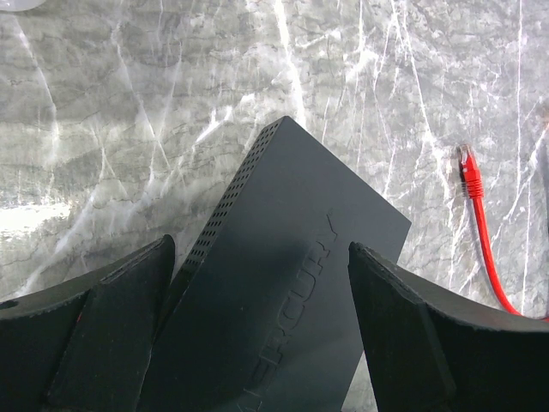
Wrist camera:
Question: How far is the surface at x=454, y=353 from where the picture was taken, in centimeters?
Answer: 6.3 cm

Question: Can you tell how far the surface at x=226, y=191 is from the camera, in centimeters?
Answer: 16.4 cm

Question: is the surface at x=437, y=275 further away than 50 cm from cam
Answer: No

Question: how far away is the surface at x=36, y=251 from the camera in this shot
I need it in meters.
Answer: 0.129 m

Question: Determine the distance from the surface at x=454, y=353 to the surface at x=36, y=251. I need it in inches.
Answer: 5.6 in

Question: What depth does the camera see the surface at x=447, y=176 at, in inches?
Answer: 10.0 in

